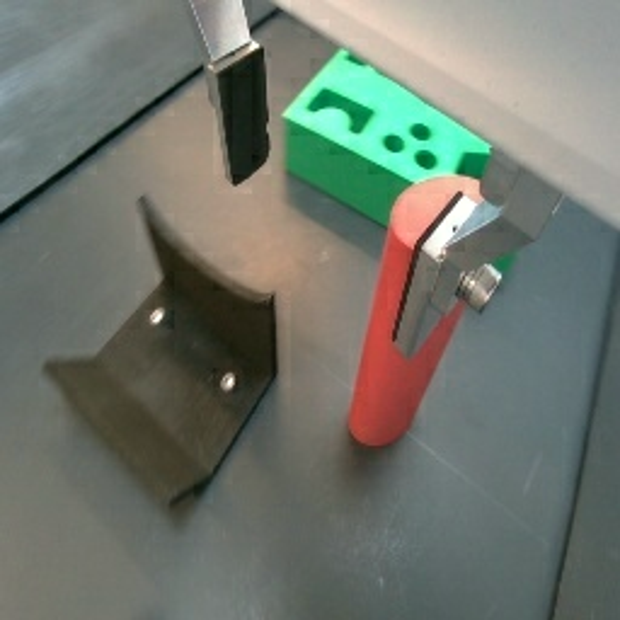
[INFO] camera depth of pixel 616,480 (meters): 0.242
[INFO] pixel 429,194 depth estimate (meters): 0.166
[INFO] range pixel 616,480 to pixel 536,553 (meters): 0.062
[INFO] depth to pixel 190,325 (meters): 0.306
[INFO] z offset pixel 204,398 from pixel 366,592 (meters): 0.047
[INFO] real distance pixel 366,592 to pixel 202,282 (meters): 0.190
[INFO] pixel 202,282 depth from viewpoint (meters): 0.277
